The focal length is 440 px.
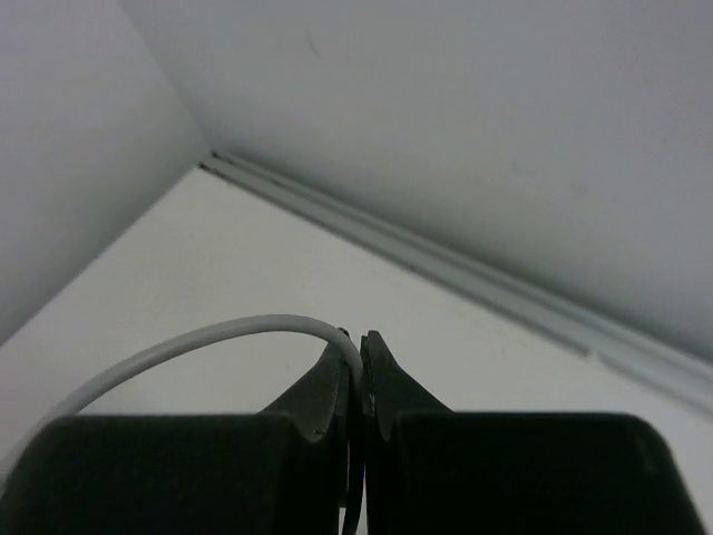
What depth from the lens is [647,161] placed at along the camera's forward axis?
0.311m

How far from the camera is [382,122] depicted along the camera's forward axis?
463mm

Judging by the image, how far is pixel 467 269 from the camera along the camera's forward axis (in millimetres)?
512

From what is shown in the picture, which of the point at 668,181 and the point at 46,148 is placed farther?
the point at 46,148

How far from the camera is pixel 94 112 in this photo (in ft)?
2.129

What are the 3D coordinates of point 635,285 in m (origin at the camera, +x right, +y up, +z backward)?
(0.256, -0.014, -0.406)

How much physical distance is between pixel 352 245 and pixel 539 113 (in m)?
0.271

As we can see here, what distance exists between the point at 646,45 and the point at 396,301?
0.314m

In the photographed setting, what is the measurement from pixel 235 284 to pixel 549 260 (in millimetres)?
368

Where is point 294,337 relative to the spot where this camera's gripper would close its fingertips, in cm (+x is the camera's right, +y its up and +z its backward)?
(-7.4, -5.1, -34.4)

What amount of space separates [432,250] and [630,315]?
22.0cm

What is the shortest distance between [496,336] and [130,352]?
426 millimetres

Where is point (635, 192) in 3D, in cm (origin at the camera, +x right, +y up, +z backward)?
(21.2, 6.1, -33.6)

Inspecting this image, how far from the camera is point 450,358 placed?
17.29 inches

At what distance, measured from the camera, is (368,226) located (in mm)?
580

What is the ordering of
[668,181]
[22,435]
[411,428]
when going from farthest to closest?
1. [22,435]
2. [668,181]
3. [411,428]

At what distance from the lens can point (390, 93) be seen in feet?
1.388

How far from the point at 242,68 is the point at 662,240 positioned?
502mm

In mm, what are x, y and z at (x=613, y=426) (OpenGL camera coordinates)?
(19, -12, -33)

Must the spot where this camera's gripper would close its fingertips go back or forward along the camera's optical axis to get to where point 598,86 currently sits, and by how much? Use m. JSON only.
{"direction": "forward", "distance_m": 0.146}

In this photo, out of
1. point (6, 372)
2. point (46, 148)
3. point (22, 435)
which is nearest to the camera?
point (22, 435)

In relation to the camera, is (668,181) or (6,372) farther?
(6,372)

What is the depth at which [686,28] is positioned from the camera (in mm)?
241

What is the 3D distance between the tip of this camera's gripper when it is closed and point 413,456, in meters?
0.116

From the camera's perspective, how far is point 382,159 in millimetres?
512

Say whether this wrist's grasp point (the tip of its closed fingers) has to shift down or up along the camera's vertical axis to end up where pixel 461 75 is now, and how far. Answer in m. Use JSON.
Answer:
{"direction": "up", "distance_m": 0.183}

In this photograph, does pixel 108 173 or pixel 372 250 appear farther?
pixel 108 173
